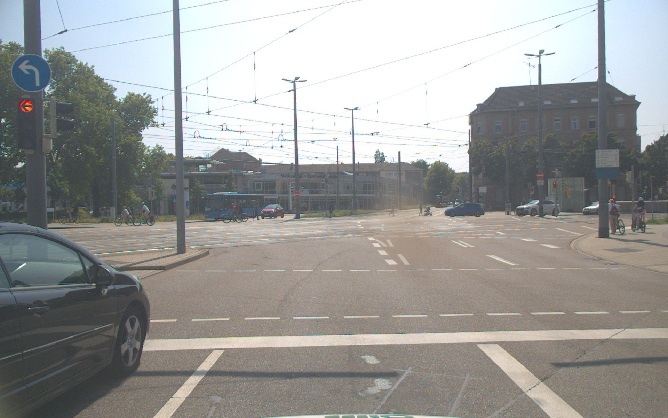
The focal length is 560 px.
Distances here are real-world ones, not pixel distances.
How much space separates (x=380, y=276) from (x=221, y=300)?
442 cm

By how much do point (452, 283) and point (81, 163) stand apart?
214ft

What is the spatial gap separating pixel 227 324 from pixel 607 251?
15294mm

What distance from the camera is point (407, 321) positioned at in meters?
7.62

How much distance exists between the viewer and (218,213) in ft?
208

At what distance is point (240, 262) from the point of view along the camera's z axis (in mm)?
15477

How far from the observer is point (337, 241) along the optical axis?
75.9 feet

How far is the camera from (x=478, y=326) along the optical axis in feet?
23.2

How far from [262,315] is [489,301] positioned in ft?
12.2

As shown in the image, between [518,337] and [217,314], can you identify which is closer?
[518,337]

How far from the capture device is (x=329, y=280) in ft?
39.1

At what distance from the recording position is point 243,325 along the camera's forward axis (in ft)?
23.8

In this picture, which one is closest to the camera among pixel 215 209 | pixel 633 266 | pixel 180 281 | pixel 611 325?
pixel 611 325

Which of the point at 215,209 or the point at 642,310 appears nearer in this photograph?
the point at 642,310

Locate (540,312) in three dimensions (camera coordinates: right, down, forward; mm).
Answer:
(2947, 1503, 8252)

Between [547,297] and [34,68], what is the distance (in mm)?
9373

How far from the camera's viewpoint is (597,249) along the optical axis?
64.3 feet

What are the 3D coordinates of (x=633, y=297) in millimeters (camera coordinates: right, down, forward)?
(5067, 1516, 9678)

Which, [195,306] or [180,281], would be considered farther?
[180,281]

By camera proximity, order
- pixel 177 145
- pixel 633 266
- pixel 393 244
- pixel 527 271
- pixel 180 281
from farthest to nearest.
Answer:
pixel 393 244
pixel 177 145
pixel 633 266
pixel 527 271
pixel 180 281

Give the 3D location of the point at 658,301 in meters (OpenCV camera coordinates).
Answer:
(5.29, 1.52, 9.33)

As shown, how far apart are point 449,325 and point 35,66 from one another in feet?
25.1

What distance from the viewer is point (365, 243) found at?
22.3 metres
